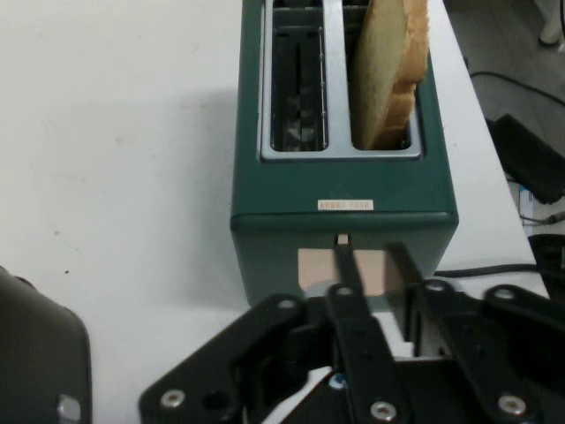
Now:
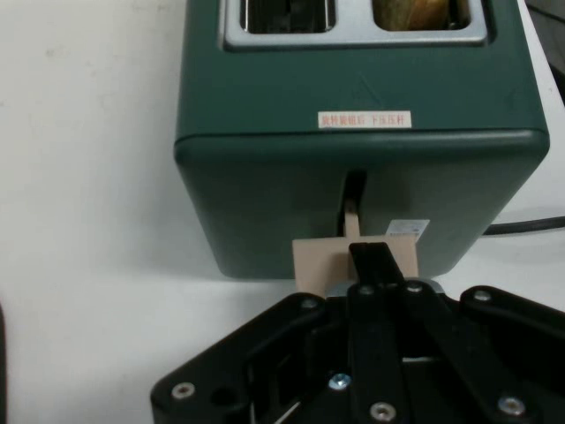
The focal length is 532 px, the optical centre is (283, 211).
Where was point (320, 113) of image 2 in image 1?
[318, 200]
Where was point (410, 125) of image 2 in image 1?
[372, 208]
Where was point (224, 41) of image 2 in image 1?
[260, 156]
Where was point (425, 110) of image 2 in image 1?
[381, 199]
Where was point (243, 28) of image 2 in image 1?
[272, 148]
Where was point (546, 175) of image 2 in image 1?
[491, 235]
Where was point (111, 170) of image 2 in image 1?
[165, 229]
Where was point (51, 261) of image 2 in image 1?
[122, 298]
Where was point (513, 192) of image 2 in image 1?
[442, 248]
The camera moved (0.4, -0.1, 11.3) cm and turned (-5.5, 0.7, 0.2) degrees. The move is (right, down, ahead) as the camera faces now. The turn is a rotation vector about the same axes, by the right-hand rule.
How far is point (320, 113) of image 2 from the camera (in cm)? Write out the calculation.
Same point in image 1: (318, 200)
Lens distortion: small
Corrected for the turn = (318, 200) rotated by (5.5, -0.7, -0.2) degrees = (312, 149)
Disparity in y = 149 − 113 = 36 px
Pixels from centre = 149 − 211 = -62 px
Depth = (focal length × move down − pixels from centre × move ahead) / disparity = (532 × (-0.1) − (-62) × 11.3) / 36 = (-53.2 − (-700.6)) / 36 = 647.4 / 36 = 18.0 cm
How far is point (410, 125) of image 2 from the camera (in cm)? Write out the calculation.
Same point in image 1: (372, 208)
Lens distortion: small
Corrected for the turn = (372, 208) rotated by (5.5, -0.7, -0.2) degrees = (366, 156)
Disparity in x = 366 − 410 = -44 px
Pixels from centre = 366 − 283 = 83 px
Depth = (focal length × move right − pixels from centre × move ahead) / disparity = (532 × 0.4 − 83 × 11.3) / (-44) = (212.8 − 937.9) / (-44) = -725.1 / (-44) = 16.5 cm
